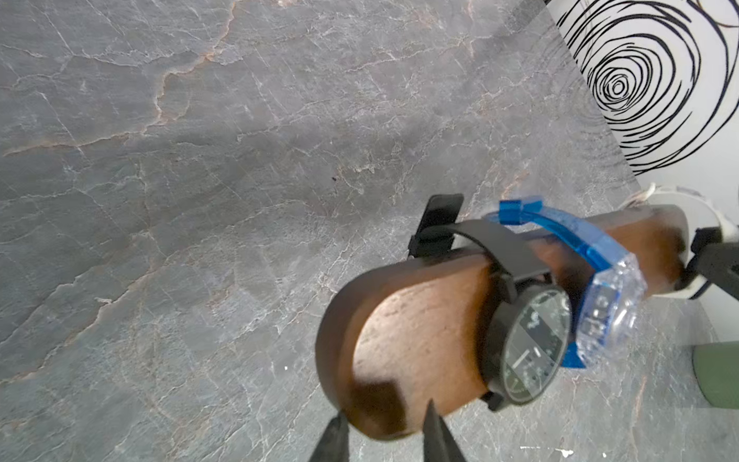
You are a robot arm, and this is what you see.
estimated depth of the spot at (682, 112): 53.7 centimeters.
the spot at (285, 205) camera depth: 26.4 centimeters.
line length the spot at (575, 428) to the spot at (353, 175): 30.5 centimeters.
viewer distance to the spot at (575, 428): 32.6 centimeters.
